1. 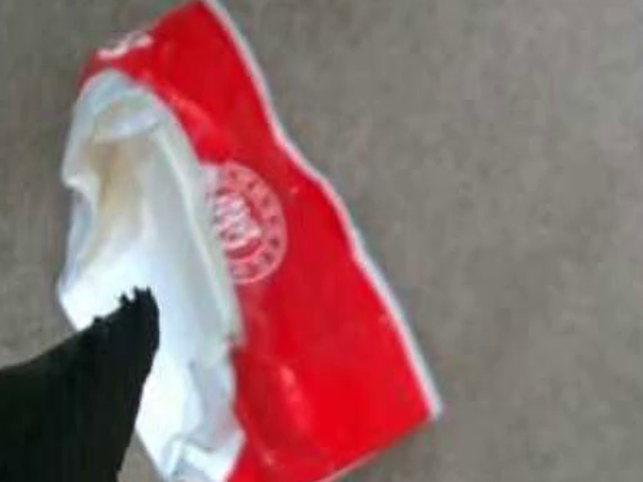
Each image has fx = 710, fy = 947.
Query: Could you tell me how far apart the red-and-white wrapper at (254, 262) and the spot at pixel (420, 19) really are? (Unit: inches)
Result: 5.6
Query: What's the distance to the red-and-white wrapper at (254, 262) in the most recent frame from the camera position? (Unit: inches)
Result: 10.0
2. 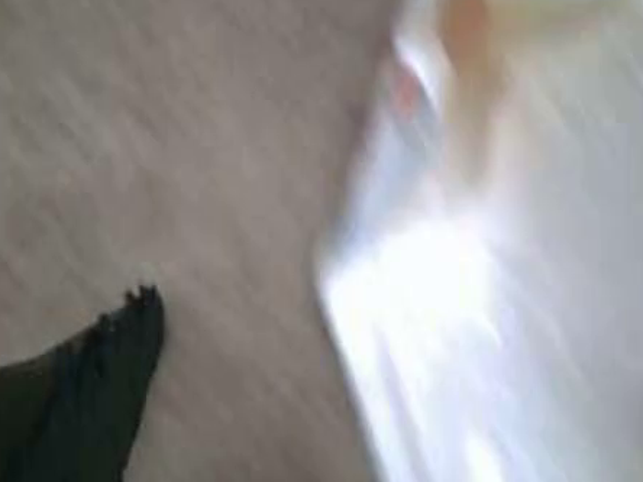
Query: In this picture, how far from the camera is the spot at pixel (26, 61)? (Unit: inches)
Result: 5.1
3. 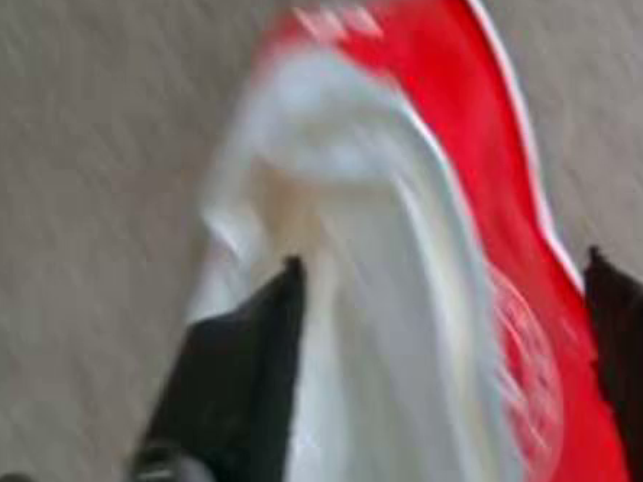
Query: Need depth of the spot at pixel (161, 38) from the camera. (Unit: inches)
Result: 6.6
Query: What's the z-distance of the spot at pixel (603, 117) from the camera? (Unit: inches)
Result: 7.7
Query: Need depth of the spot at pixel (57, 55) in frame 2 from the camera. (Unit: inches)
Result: 5.2
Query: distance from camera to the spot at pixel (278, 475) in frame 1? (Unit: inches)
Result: 8.8
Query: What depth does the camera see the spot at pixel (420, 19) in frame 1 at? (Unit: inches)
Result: 13.4
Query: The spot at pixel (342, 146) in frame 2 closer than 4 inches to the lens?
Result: no
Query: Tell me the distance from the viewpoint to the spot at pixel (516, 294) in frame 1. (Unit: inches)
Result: 12.0
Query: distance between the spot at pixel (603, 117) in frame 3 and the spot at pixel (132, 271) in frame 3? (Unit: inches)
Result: 5.2
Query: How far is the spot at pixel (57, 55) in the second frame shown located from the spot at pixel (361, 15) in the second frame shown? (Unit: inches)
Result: 2.3
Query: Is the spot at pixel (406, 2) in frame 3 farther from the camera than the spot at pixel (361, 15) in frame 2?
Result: yes
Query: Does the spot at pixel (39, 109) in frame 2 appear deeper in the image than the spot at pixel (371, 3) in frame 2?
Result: no
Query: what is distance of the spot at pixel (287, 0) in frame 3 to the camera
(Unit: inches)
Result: 7.1
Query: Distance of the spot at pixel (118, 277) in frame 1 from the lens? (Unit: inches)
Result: 10.1
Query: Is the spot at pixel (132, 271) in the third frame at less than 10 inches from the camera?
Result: yes
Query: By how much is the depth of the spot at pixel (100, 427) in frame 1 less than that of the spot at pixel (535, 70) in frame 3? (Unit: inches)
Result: 3.7
